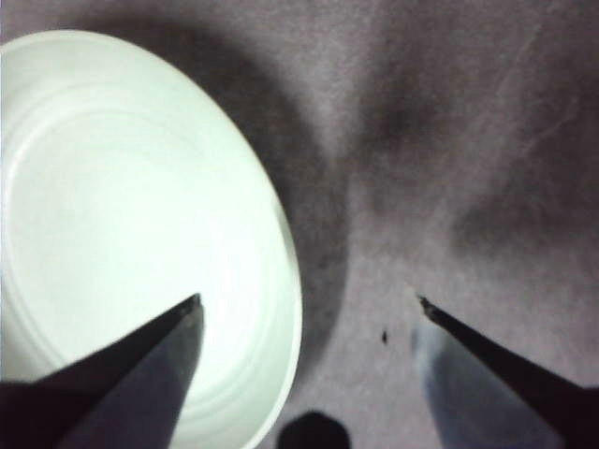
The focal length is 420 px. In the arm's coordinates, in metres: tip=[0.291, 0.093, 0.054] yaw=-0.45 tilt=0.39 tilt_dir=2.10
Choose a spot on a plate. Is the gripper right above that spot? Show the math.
Plate: pixel (140, 203)
Going straight down, the gripper lands at: (339, 270)
Offset right in the image ≈ -0.094 m
Offset up in the image ≈ 0.024 m
Image right, in the arm's axes = (cos(yaw), sin(yaw)) = (cos(-0.45), sin(-0.45)) = (0.900, -0.435)
Image up, in the arm's axes = (-sin(yaw), cos(yaw)) = (0.435, 0.900)
Move = offset right × image right + offset up × image up = -0.094 × (0.900, -0.435) + 0.024 × (0.435, 0.900) = (-0.074, 0.062) m
Goal = tip + move = (0.291, 0.093) + (-0.074, 0.062) = (0.217, 0.155) m
Distance to move = √((-0.074)² + 0.062²) = 0.097 m
Lined up (within 0.02 m)? 0.097 ≥ 0.02, so no
